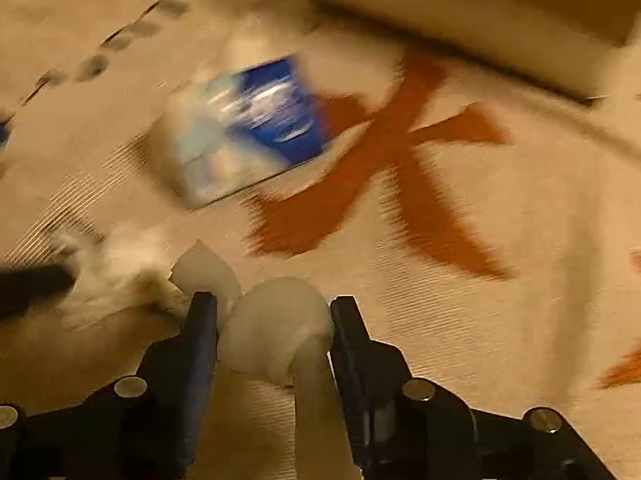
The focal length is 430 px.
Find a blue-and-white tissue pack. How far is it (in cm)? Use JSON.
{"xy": [225, 132], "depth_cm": 19.4}
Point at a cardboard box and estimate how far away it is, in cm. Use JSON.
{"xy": [545, 9], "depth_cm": 18.3}
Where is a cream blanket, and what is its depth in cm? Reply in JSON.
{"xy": [631, 262], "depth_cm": 15.4}
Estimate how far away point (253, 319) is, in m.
0.117
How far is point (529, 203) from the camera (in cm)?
18.5
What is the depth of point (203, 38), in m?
0.303
